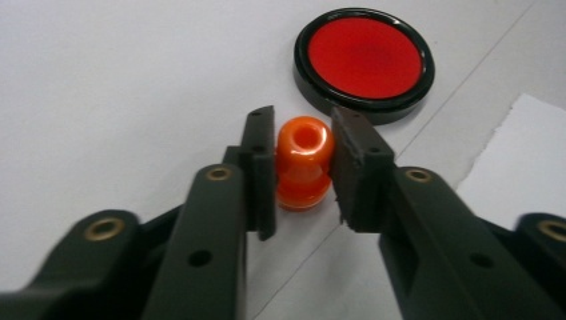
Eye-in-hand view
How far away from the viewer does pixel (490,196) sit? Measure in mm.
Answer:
It's roughly 122 mm from the lens.
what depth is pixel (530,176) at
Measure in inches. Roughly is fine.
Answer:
Depth: 5 in.
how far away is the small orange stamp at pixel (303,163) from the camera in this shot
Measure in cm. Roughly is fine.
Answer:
Around 9 cm.
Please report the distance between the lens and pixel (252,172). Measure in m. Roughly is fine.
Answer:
Somewhere near 0.08 m.
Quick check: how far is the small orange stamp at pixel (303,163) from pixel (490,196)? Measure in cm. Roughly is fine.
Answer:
It's about 9 cm.
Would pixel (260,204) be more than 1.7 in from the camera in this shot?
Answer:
Yes
